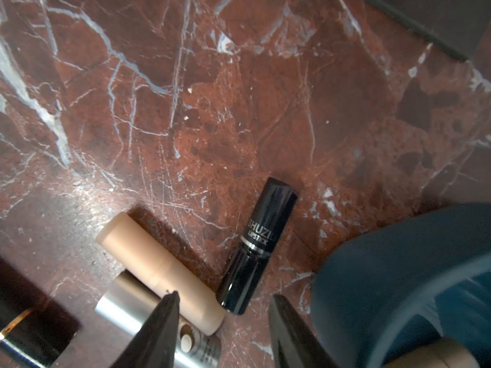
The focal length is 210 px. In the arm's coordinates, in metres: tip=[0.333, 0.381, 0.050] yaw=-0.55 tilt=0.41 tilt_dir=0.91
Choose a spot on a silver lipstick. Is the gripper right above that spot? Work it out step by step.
Silver lipstick: at (126, 306)
Going straight down, the gripper lands at: (220, 264)
Error right in the image ≈ -0.054 m
Error up in the image ≈ -0.014 m
Image right, in the arm's axes = (cos(yaw), sin(yaw)) = (cos(-0.55), sin(-0.55)) = (0.853, -0.523)
Image up, in the arm's axes = (-sin(yaw), cos(yaw)) = (0.523, 0.853)
Move = error right × image right + error up × image up = -0.054 × (0.853, -0.523) + (-0.014) × (0.523, 0.853) = (-0.053, 0.016) m
Target = tip + move = (0.333, 0.381) + (-0.053, 0.016) = (0.280, 0.397) m
Length of the move = √((-0.053)² + 0.016²) = 0.055 m
Lined up (within 0.02 m)? 0.055 ≥ 0.02, so no
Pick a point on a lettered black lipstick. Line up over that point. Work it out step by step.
Lettered black lipstick: at (257, 245)
Going straight down, the gripper lands at: (220, 264)
Error right in the image ≈ 0.020 m
Error up in the image ≈ 0.018 m
Image right, in the arm's axes = (cos(yaw), sin(yaw)) = (cos(-0.55), sin(-0.55)) = (0.853, -0.523)
Image up, in the arm's axes = (-sin(yaw), cos(yaw)) = (0.523, 0.853)
Move = error right × image right + error up × image up = 0.020 × (0.853, -0.523) + 0.018 × (0.523, 0.853) = (0.026, 0.005) m
Target = tip + move = (0.333, 0.381) + (0.026, 0.005) = (0.359, 0.386) m
Length of the move = √(0.026² + 0.005²) = 0.026 m
Already lined up (within 0.02 m)? 0.026 ≥ 0.02, so no
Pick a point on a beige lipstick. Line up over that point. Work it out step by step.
Beige lipstick: at (157, 270)
Going straight down, the gripper lands at: (220, 264)
Error right in the image ≈ -0.036 m
Error up in the image ≈ 0.004 m
Image right, in the arm's axes = (cos(yaw), sin(yaw)) = (cos(-0.55), sin(-0.55)) = (0.853, -0.523)
Image up, in the arm's axes = (-sin(yaw), cos(yaw)) = (0.523, 0.853)
Move = error right × image right + error up × image up = -0.036 × (0.853, -0.523) + 0.004 × (0.523, 0.853) = (-0.029, 0.022) m
Target = tip + move = (0.333, 0.381) + (-0.029, 0.022) = (0.304, 0.403) m
Length of the move = √((-0.029)² + 0.022²) = 0.036 m
Already lined up (within 0.02 m)? 0.036 ≥ 0.02, so no
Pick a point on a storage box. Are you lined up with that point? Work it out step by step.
Storage box: at (380, 270)
Going straight down, the gripper lands at: (220, 264)
Error right in the image ≈ 0.070 m
Error up in the image ≈ 0.016 m (measured parallel to the ground, though from here the point appears below the landing spot)
Image right, in the arm's axes = (cos(yaw), sin(yaw)) = (cos(-0.55), sin(-0.55)) = (0.853, -0.523)
Image up, in the arm's axes = (-sin(yaw), cos(yaw)) = (0.523, 0.853)
Move = error right × image right + error up × image up = 0.070 × (0.853, -0.523) + 0.016 × (0.523, 0.853) = (0.068, -0.023) m
Target = tip + move = (0.333, 0.381) + (0.068, -0.023) = (0.401, 0.358) m
Length of the move = √(0.068² + (-0.023)²) = 0.072 m
Lined up (within 0.02 m)? 0.072 ≥ 0.02, so no
